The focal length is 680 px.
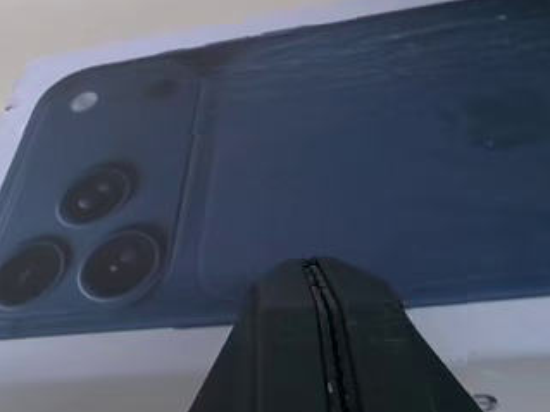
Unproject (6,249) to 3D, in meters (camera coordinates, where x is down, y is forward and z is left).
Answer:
(0.008, 0.125, 0.050)

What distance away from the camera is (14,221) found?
130mm

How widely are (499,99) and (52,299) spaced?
0.085 metres

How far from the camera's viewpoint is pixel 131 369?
0.101 m

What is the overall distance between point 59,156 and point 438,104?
0.076m

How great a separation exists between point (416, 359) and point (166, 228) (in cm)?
6.1

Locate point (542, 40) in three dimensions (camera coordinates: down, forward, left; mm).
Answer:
(-31, 129, -50)

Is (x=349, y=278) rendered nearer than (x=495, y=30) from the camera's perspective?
Yes

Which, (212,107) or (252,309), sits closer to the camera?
(252,309)

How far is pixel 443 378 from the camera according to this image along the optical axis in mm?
71

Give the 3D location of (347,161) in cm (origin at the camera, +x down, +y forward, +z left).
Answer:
(-0.8, 11.9, -1.2)

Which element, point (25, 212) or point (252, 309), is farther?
point (25, 212)

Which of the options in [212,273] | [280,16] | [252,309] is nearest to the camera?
[252,309]

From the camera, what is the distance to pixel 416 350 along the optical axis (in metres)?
0.071

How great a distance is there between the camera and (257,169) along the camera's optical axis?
123 mm

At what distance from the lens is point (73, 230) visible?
125mm

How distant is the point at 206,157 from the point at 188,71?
28 millimetres

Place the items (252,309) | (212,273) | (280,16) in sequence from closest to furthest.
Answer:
(252,309), (212,273), (280,16)

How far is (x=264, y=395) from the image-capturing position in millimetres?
66

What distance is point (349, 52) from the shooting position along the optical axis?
0.140 meters

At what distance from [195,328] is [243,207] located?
0.97 inches

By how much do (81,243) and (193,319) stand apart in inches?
1.20

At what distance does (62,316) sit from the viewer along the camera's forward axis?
11.1cm
